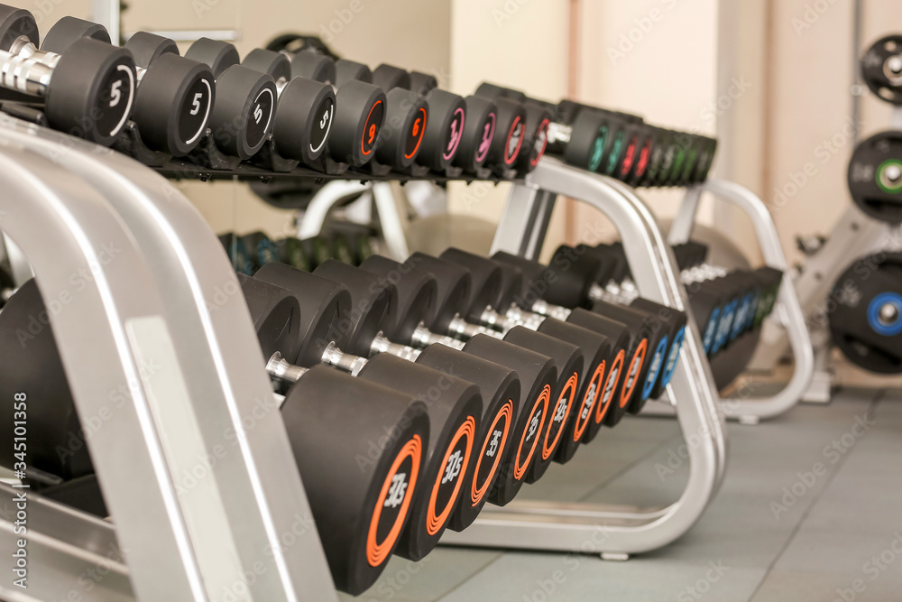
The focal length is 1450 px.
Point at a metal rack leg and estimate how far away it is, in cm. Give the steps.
Position in the image: (782, 306)
Edges: (722, 180), (791, 407)
Apparent size = sqrt((791 - 722)^2 + (407 - 180)^2) = 237 px
True size: about 62.3 cm
Distance from the camera = focal length * true size / apparent size = 1450 * 62.3 / 237 = 381.2 cm
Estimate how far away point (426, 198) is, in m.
4.766
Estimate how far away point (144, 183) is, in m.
1.541
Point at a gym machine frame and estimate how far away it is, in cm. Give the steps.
Position in the image: (680, 390)
Edges: (602, 176), (618, 558)
Apparent size = sqrt((618 - 602)^2 + (558 - 176)^2) = 382 px
True size: about 68.9 cm
Distance from the camera = focal length * true size / apparent size = 1450 * 68.9 / 382 = 261.5 cm
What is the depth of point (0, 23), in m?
1.729
